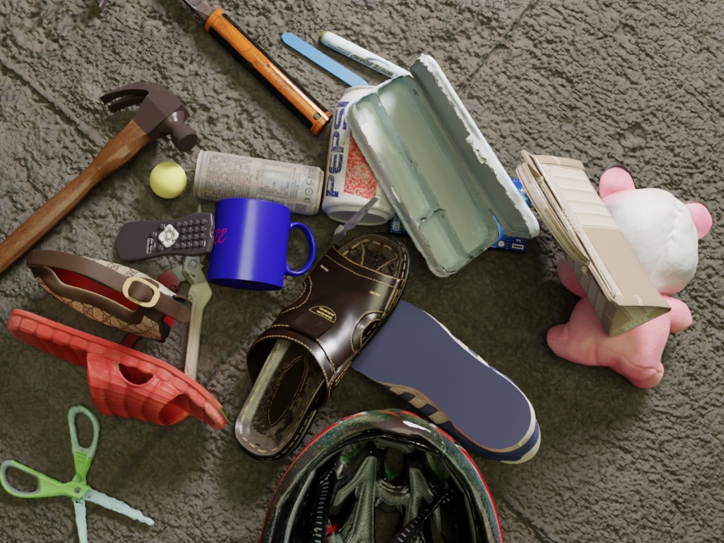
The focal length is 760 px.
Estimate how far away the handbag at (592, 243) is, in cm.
70.1
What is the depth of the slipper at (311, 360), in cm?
77.2
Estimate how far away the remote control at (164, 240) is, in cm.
81.0
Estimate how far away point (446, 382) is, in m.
0.746
